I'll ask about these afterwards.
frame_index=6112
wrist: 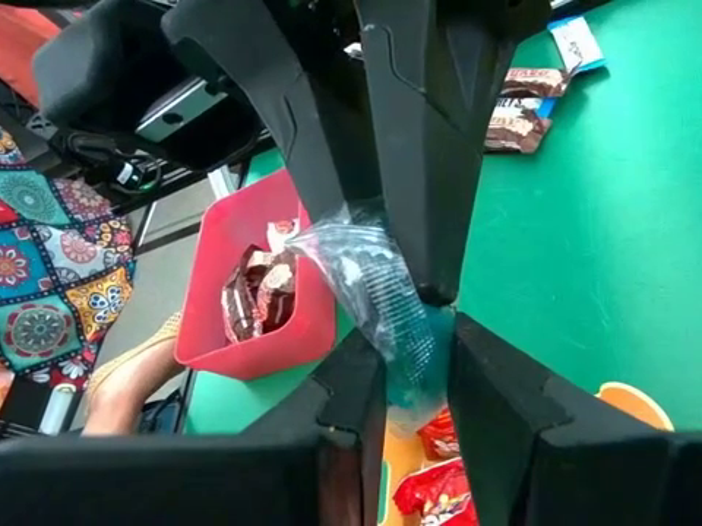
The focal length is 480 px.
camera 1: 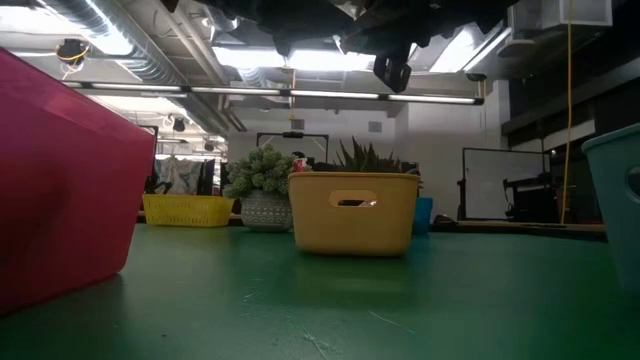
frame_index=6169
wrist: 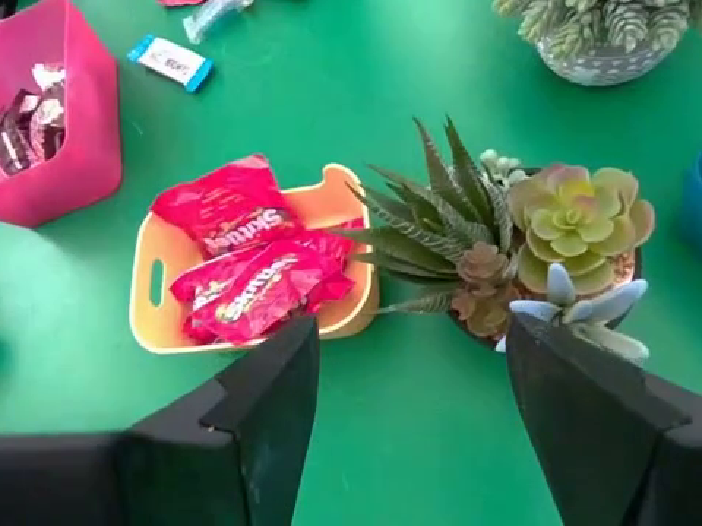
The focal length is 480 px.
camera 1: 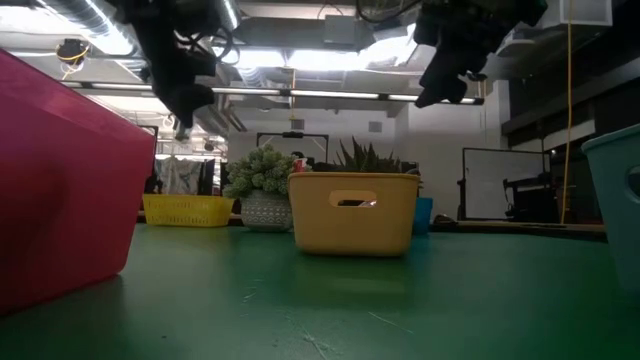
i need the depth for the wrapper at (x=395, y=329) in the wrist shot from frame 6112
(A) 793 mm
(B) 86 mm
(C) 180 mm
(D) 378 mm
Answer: B
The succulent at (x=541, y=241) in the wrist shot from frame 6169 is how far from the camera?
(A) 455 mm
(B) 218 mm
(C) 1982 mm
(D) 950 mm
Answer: B
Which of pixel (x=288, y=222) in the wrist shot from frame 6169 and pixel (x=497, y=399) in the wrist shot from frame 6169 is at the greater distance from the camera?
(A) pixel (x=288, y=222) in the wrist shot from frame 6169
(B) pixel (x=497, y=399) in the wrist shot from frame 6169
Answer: A
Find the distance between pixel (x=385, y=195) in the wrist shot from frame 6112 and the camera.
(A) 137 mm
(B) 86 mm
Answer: B
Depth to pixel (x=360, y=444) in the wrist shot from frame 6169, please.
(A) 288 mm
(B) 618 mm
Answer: A
